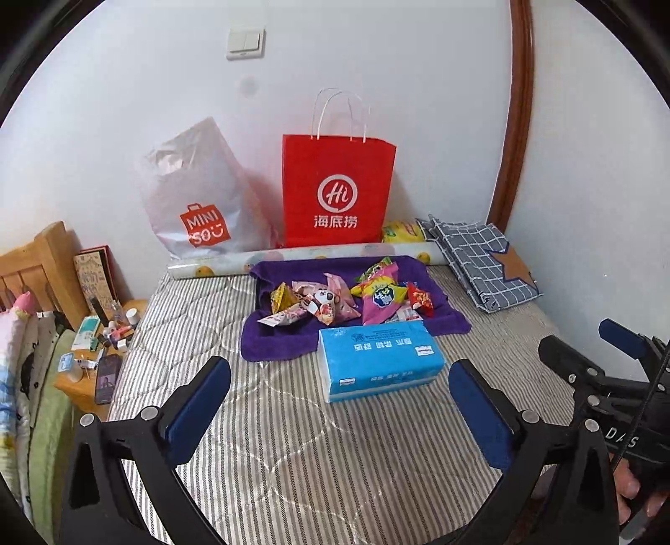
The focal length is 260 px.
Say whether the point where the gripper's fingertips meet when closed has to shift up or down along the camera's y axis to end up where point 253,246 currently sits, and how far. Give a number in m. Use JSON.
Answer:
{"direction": "up", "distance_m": 0.117}

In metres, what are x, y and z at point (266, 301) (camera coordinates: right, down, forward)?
(-0.126, 0.027, 0.428)

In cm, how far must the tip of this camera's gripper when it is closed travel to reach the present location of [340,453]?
20.0

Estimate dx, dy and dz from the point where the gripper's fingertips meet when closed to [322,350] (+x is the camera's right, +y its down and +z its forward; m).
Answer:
(-0.022, 0.048, 0.190)

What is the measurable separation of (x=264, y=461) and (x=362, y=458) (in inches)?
4.42

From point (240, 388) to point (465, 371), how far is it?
303 mm

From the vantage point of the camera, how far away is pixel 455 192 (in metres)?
0.703

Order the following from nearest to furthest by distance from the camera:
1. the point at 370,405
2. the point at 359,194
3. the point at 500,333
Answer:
the point at 370,405, the point at 500,333, the point at 359,194

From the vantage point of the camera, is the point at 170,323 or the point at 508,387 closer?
the point at 508,387

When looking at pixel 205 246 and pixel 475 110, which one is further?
pixel 475 110

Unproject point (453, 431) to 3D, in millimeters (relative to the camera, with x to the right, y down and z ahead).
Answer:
(149, 192, 277)

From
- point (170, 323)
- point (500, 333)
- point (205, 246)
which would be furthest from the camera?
point (205, 246)

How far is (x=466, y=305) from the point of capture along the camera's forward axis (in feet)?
1.649

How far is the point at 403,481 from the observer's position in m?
0.224

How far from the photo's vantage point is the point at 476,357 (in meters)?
0.384

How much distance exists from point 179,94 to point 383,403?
2.461 ft

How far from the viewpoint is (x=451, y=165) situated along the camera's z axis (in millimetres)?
649

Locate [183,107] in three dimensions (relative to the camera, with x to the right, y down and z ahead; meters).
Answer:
(-0.370, -0.419, 0.413)

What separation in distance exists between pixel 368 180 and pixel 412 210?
258 mm

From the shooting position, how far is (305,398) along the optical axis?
0.310 m

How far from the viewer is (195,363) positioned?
0.328 meters

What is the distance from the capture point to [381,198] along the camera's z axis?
0.534 m

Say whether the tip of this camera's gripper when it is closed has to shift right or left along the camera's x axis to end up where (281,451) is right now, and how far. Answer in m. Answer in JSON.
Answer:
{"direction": "left", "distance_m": 0.067}

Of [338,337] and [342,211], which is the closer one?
[338,337]

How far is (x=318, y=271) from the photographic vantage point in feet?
1.722

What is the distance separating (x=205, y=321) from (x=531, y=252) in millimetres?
875

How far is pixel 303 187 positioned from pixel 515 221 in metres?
0.681
